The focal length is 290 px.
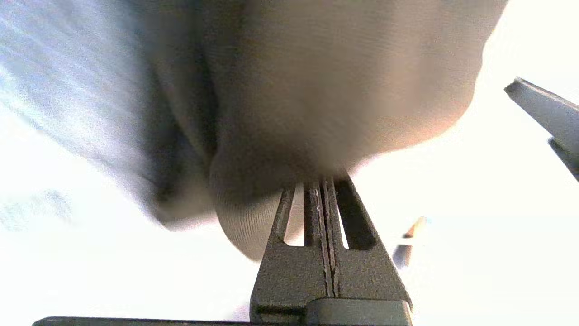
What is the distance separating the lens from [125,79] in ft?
0.441

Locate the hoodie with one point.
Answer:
[253, 227]

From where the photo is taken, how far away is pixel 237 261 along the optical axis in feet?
0.733

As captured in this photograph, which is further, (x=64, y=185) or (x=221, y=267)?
(x=221, y=267)

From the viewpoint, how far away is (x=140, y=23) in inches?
5.02

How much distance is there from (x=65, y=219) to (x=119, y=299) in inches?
2.09

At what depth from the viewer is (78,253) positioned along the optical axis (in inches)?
5.25

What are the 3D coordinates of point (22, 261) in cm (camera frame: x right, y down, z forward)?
(-10.8, 3.8, 11.7)

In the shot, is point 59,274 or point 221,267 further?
point 221,267

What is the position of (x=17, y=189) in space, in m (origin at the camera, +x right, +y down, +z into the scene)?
(-0.105, 0.009, 0.112)

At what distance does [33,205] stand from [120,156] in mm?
38

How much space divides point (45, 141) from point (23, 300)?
66 millimetres

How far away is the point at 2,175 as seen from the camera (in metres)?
0.108

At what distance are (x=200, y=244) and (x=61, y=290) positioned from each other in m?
0.076

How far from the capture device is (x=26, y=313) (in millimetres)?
120

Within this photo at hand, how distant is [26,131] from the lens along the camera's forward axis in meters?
0.111

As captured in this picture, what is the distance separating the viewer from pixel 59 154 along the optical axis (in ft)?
0.396
